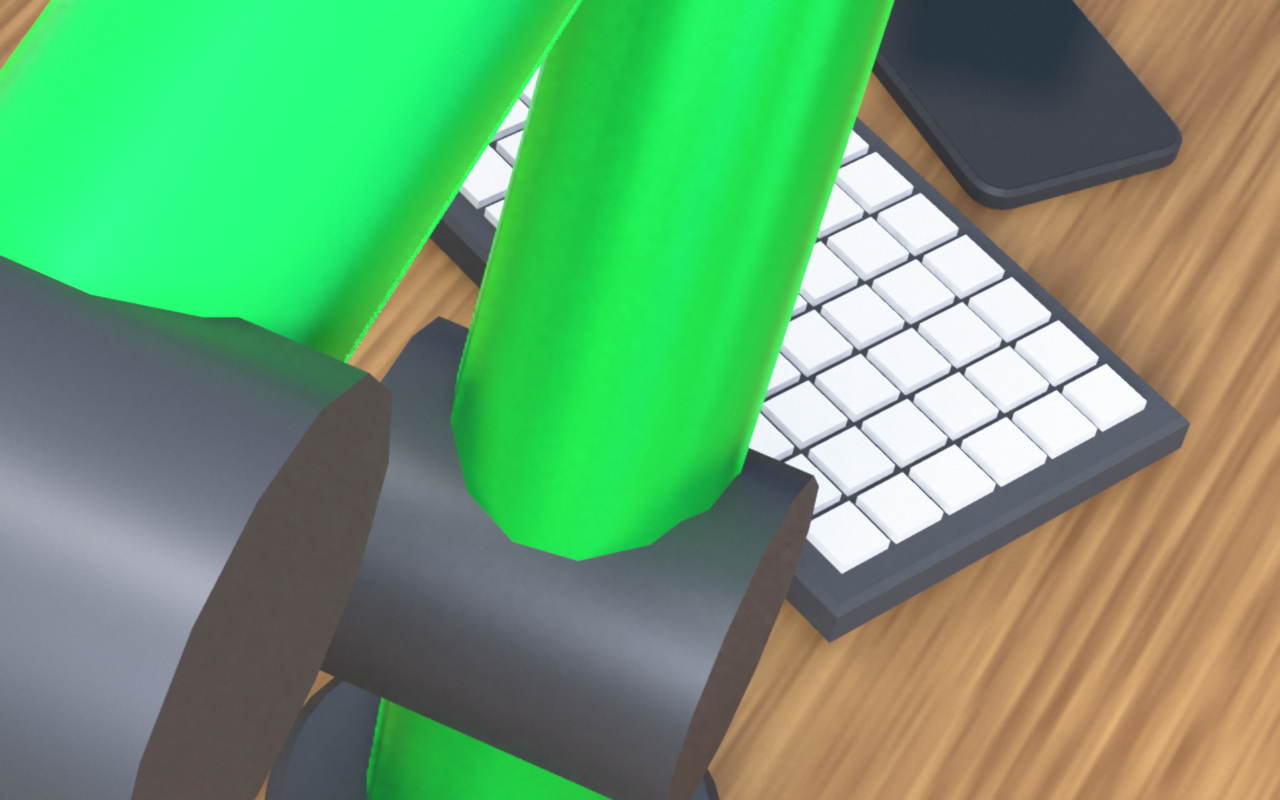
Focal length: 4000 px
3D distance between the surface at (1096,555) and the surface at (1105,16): 22.0cm
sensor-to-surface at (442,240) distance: 109.0cm
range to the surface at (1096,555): 105.8cm
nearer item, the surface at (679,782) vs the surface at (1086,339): The surface at (679,782)
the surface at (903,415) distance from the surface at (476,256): 12.4cm
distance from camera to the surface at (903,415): 105.7cm
